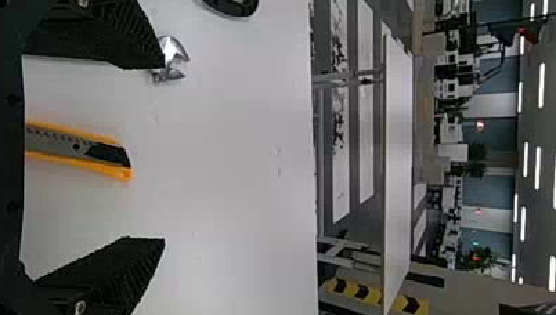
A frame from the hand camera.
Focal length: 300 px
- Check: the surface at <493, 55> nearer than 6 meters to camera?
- nope
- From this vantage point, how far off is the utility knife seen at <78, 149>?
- about 0.25 meters
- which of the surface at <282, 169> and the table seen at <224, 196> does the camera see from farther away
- the surface at <282, 169>
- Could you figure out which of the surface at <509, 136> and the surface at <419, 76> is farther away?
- the surface at <509, 136>
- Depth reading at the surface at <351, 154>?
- about 3.07 meters
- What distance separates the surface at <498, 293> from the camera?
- about 2.34 meters
